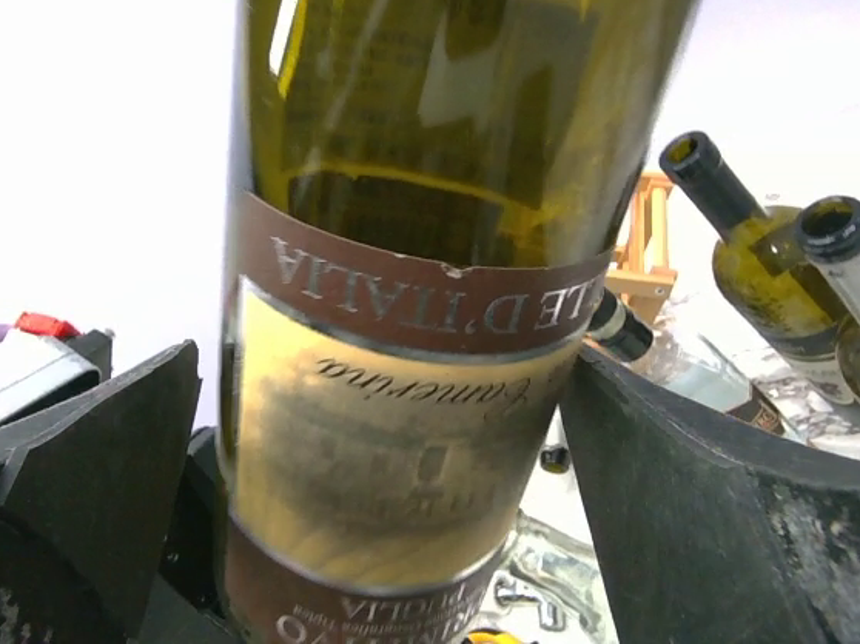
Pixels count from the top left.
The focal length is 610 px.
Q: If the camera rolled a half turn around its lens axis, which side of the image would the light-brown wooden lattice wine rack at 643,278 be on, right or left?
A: Left
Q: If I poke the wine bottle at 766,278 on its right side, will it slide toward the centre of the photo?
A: Yes
